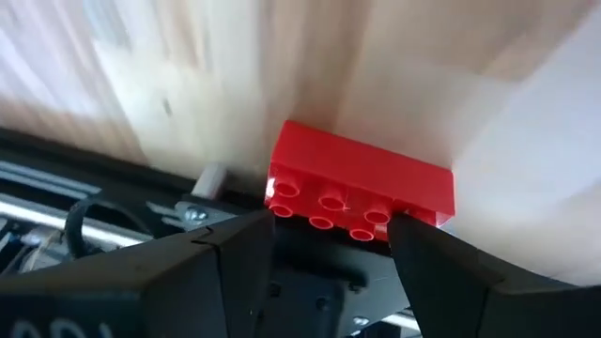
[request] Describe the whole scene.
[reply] A red toy brick with round studs sits by the black fingers of a gripper. Behind it is a pale wooden surface with a visible grain, and dark mechanical parts with a cable are at the lower left.
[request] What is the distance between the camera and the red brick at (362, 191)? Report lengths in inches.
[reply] 3.8 inches
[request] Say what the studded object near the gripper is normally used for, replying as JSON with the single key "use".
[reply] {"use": "building things by joining it to other toy bricks"}
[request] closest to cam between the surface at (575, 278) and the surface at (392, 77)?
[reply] The surface at (392, 77)
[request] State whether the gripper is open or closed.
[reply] Open, with its fingers apart
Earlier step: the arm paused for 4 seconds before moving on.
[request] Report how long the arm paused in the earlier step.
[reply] 4 seconds
